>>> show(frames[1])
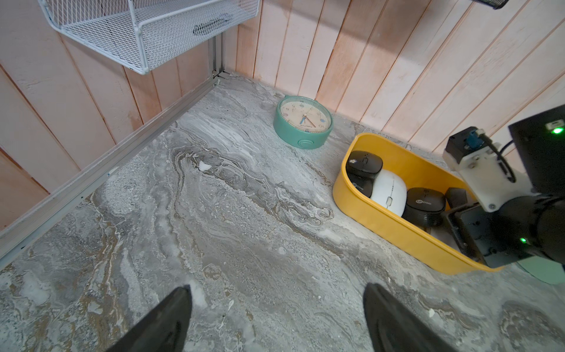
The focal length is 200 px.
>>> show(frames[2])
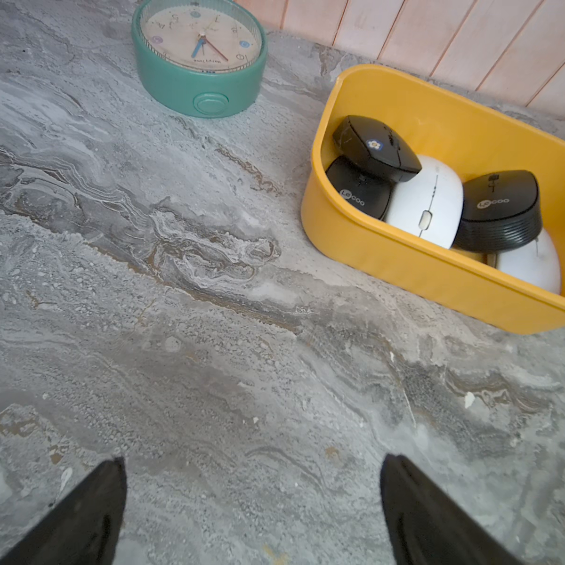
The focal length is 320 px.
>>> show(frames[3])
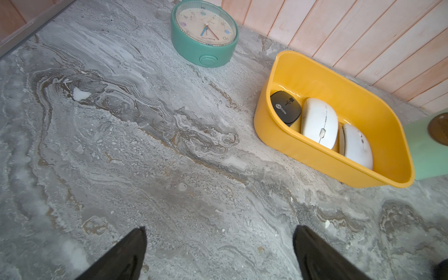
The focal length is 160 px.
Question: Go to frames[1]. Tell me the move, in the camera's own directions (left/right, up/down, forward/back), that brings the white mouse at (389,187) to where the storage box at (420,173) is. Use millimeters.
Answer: 85 millimetres right; 22 millimetres up; 47 millimetres forward

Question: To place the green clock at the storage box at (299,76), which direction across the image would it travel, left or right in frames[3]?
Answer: right

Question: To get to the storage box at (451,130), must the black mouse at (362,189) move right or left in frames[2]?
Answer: right

